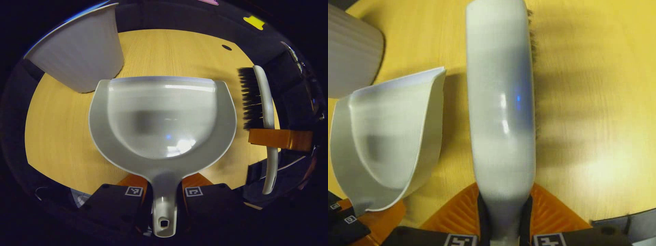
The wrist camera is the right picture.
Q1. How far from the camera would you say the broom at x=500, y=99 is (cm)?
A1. Approximately 9.4 centimetres.

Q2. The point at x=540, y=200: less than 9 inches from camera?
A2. yep

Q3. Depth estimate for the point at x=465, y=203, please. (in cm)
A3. Roughly 10.9 centimetres from the viewpoint.

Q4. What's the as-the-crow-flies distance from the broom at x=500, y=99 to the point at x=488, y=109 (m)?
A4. Roughly 0.008 metres in a straight line.

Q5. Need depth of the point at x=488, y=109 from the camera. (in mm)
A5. Roughly 96 millimetres from the viewpoint.

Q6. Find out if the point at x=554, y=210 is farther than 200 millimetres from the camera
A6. nope

